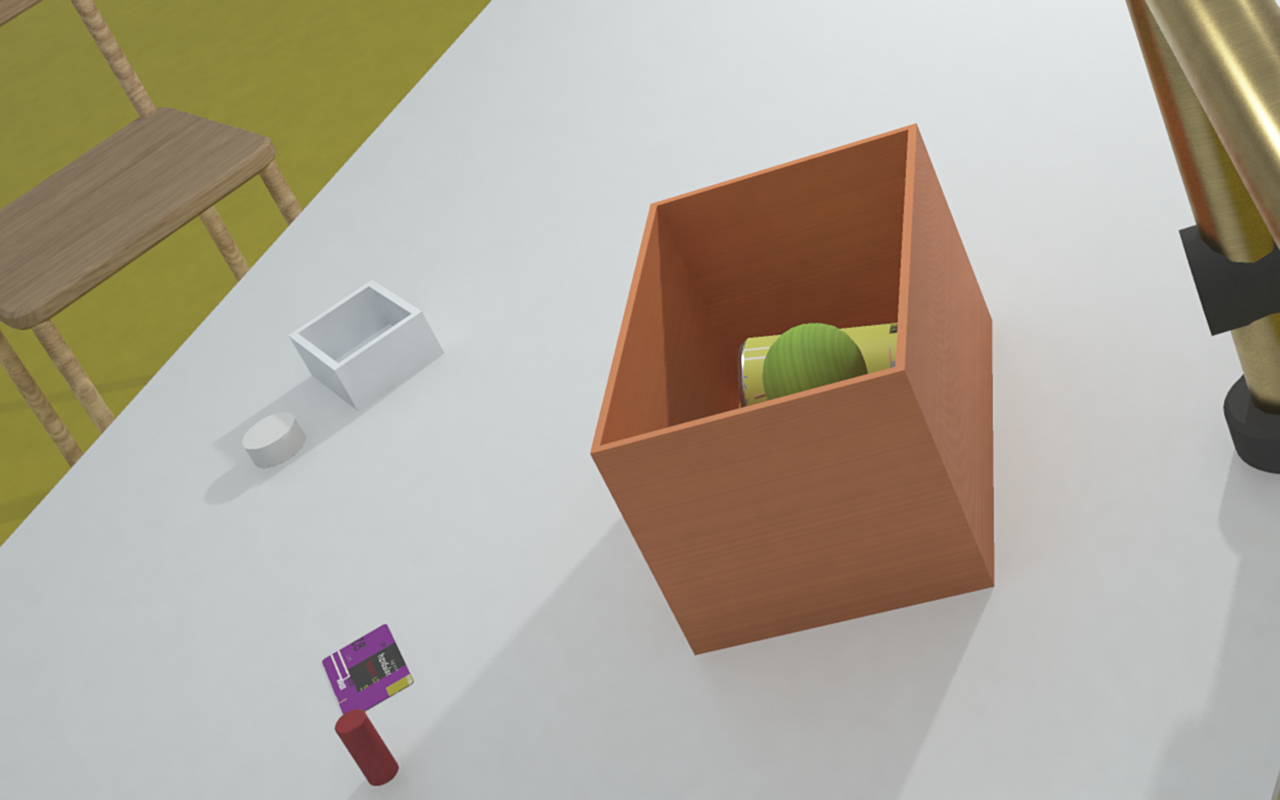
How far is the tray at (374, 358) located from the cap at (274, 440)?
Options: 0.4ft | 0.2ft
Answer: 0.4ft
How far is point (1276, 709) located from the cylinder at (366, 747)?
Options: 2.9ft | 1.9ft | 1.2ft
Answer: 1.9ft
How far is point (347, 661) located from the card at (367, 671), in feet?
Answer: 0.1ft
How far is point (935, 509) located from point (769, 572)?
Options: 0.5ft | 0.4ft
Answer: 0.4ft
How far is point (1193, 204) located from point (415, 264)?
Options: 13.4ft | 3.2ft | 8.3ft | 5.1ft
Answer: 3.2ft
